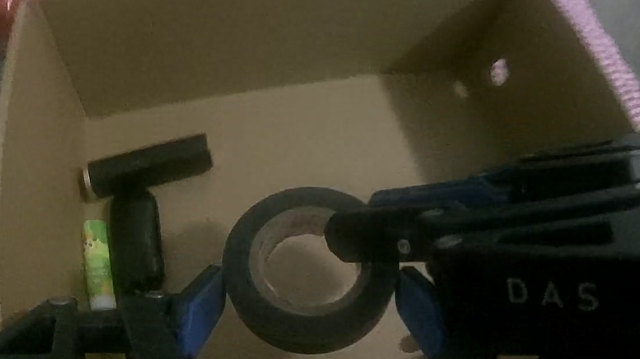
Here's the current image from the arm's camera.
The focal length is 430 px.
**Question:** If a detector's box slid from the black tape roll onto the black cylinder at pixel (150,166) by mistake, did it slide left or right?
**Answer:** left

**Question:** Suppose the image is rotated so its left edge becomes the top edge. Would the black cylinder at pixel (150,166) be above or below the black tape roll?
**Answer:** above

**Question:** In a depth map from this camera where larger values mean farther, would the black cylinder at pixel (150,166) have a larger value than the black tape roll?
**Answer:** yes

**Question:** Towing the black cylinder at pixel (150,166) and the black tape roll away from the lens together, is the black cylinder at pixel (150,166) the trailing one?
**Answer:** no

